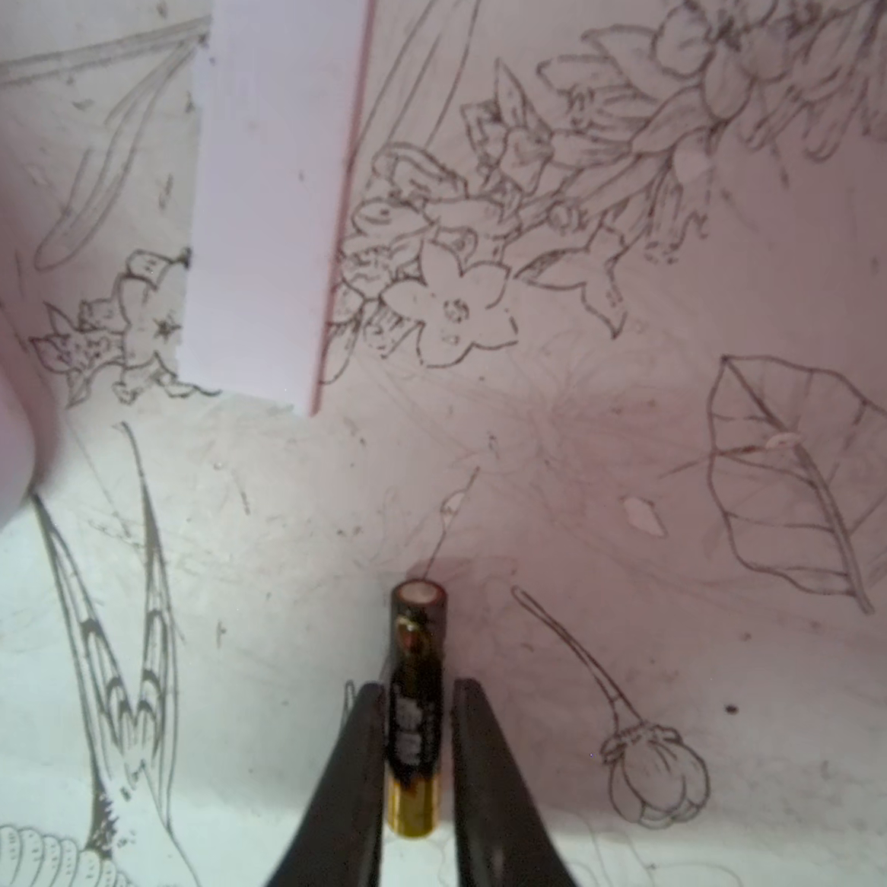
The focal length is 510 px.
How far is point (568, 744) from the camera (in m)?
0.099
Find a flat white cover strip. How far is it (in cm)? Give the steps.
Pixel: (274, 188)
Endpoints: (196, 174), (345, 195)
Span in pixels = √((345 − 196)² + (195 − 174)²) = 150 px
Actual span ≈ 2.6 cm
Distance from the camera = focal length × actual span / span in pixels = 510 × 2.6 / 150 = 8.8 cm
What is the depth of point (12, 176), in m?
0.090
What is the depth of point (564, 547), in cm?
9.3
